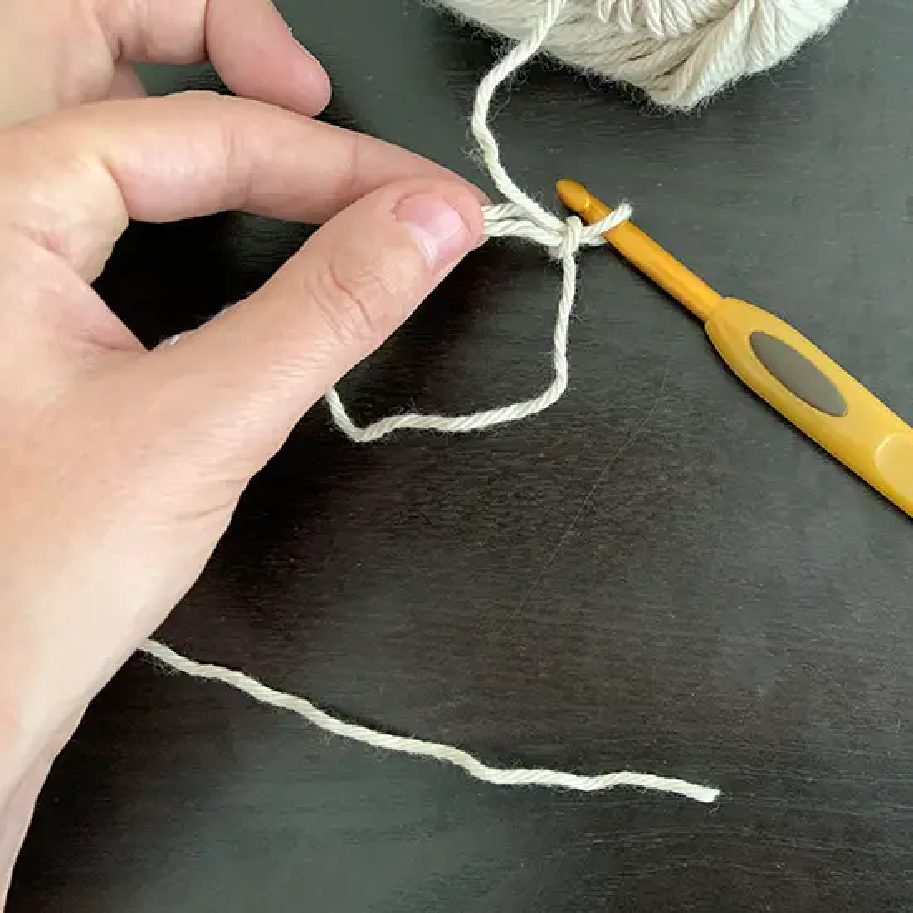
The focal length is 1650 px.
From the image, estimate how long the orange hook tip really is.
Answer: 0.041 m
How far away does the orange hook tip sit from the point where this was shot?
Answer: 0.336 m
